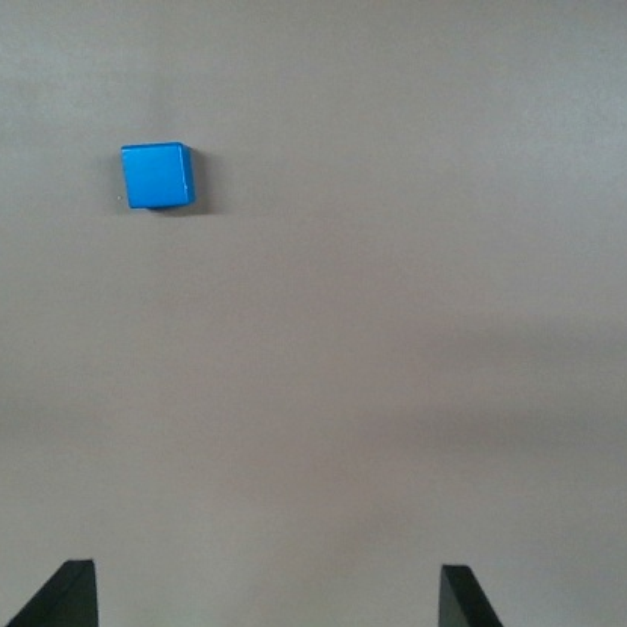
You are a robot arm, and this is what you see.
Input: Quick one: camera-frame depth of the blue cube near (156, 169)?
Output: 48.0cm
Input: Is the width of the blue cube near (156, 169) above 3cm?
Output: Yes
